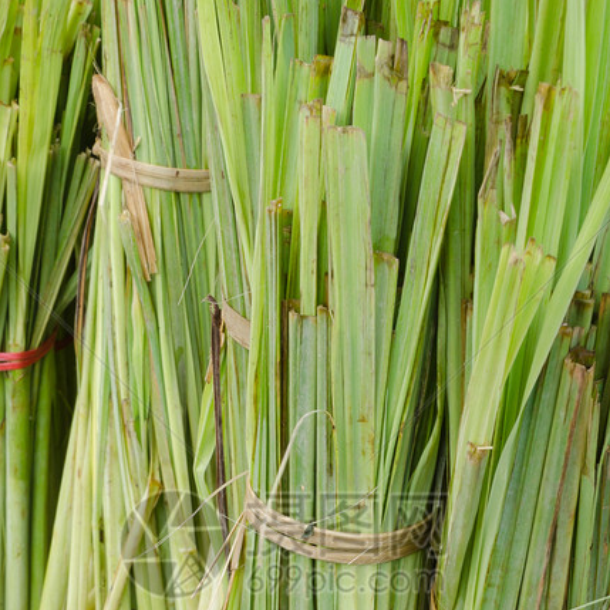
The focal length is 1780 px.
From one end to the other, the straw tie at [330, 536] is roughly 5 cm.
